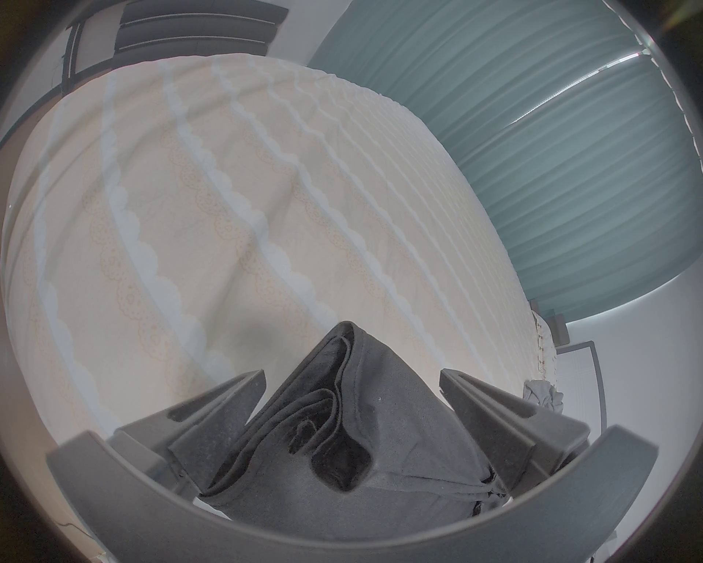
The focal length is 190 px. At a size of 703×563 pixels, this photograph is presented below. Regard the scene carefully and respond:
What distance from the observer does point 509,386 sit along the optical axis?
357 mm

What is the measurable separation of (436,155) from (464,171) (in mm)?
733

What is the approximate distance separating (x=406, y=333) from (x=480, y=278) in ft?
1.13

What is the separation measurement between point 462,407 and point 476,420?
1.1cm

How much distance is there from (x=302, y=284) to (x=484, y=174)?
1.51m

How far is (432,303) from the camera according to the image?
9.29 inches

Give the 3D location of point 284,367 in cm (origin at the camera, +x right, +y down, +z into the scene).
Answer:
(-4.2, 5.5, 11.3)

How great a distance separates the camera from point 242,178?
0.14 m

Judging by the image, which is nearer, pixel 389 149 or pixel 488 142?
pixel 389 149

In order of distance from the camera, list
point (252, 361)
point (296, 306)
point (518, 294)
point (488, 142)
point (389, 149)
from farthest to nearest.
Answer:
1. point (488, 142)
2. point (518, 294)
3. point (389, 149)
4. point (296, 306)
5. point (252, 361)

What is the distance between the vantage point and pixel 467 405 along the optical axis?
0.211 feet

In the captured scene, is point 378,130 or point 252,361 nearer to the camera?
point 252,361

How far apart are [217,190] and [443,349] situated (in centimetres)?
28.9

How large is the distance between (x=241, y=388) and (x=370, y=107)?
0.62 m

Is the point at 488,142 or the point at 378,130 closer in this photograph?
the point at 378,130

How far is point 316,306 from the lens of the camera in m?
0.14

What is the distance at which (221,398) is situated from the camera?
0.06 m

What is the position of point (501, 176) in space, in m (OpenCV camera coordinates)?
(1.029, -0.719, 0.976)

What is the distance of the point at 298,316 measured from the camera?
0.427ft

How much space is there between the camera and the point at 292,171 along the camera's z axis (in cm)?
17.0

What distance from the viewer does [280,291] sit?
0.420 feet

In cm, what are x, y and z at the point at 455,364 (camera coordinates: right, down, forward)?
(14.4, 11.2, 22.8)

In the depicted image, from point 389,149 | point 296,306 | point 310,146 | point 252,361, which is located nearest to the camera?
point 252,361
